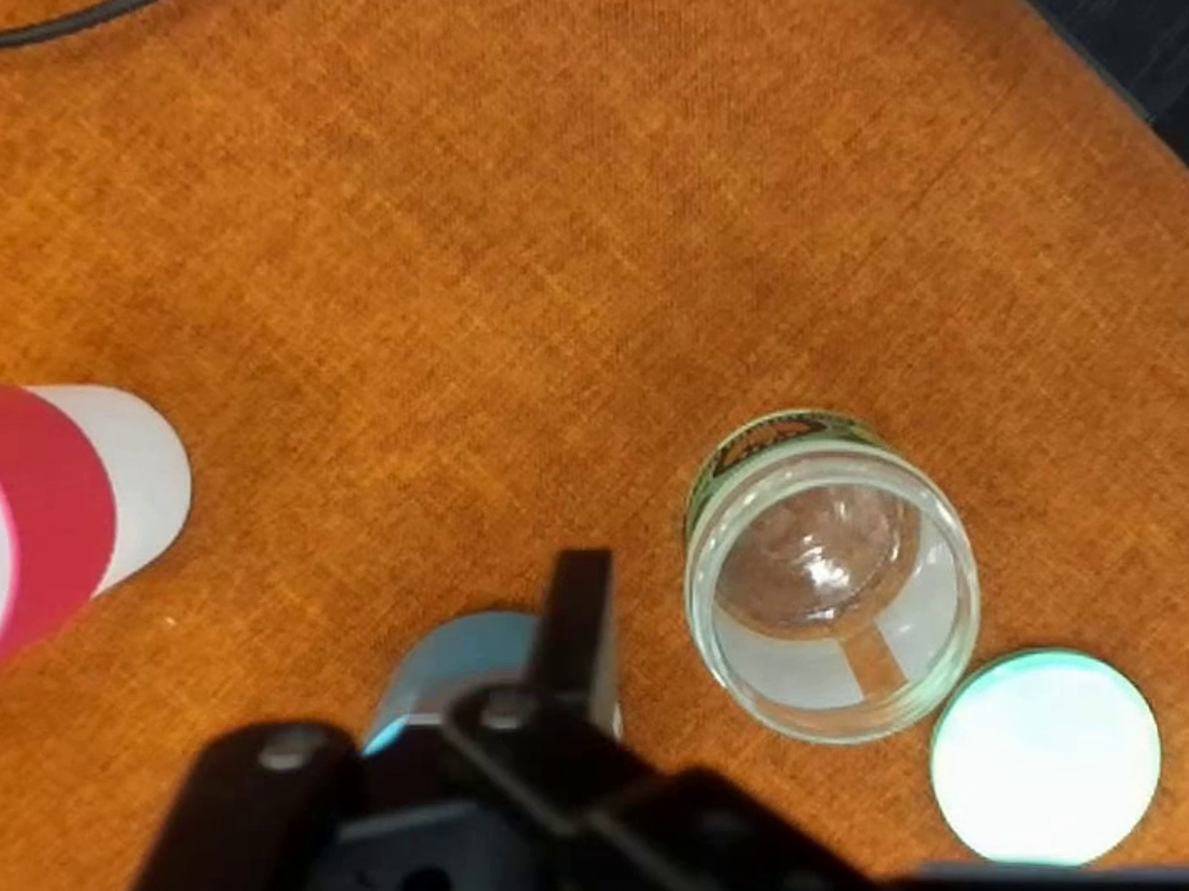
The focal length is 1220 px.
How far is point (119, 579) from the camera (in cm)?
41.9
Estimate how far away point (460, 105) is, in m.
0.421
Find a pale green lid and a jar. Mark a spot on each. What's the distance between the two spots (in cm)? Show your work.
Pale green lid: at (1047, 758), depth ≈ 45.4 cm
Jar: at (830, 593), depth ≈ 37.7 cm
Gap across the image ≈ 11.2 cm
Depth gap = 45.4 - 37.7 = 7.7 cm
Distance = sqrt(gap across the image^2 + depth gap^2) = sqrt(11.2^2 + 7.7^2) = 13.6 cm
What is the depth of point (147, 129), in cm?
41.8
